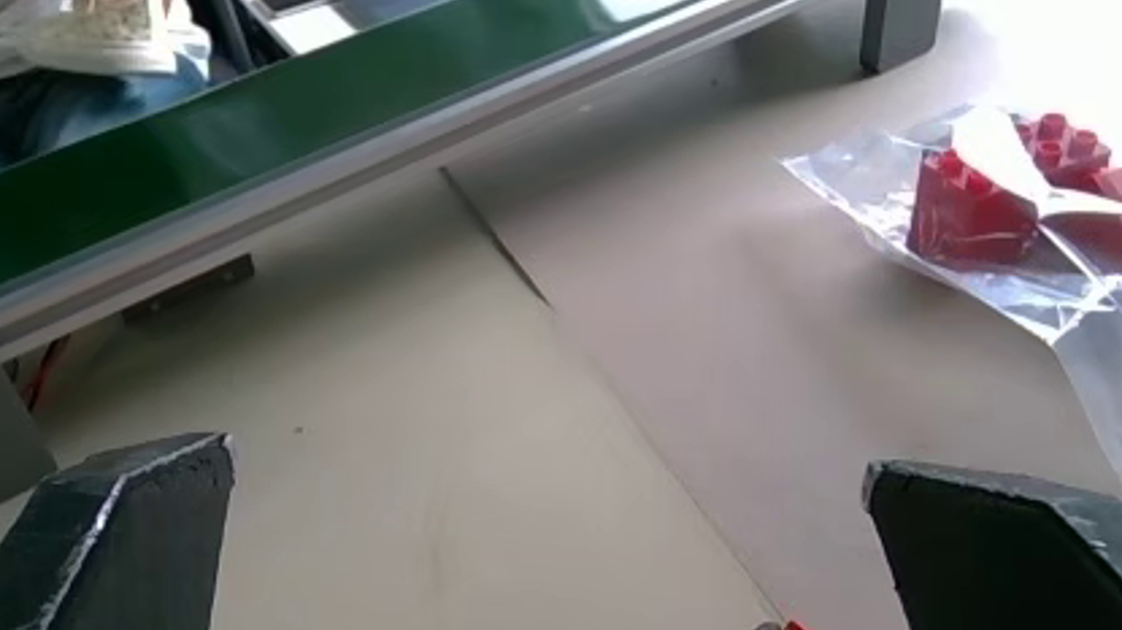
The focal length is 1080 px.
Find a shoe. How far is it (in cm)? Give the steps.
Location: (109, 50)
Endpoints: (33, 22), (166, 22)
Span in pixels = 166 − 33 = 133 px
Actual span ≈ 11.3 cm
Distance from the camera = focal length × actual span / span in pixels = 1080 × 11.3 / 133 = 91.8 cm
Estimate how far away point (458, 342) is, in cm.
39.5
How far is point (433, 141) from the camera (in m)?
0.403
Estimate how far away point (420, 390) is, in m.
0.374
